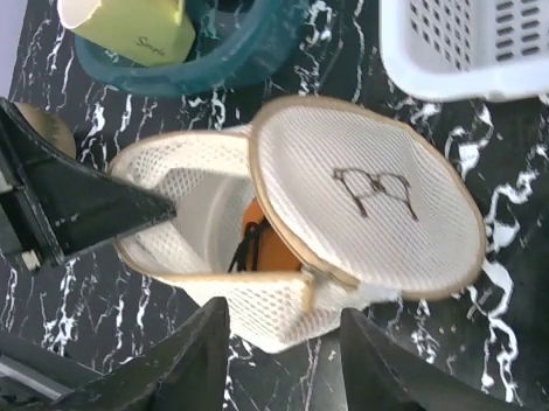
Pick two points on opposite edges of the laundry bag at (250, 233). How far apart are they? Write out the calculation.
Actual size ~ 22.2 cm
Endpoints: (133, 269), (454, 172)
Size in pixels = sqrt((454 - 133)**2 + (269 - 172)**2) = 335 px
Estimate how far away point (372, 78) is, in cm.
37.1
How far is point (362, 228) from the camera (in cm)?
24.7
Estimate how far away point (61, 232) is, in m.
0.276
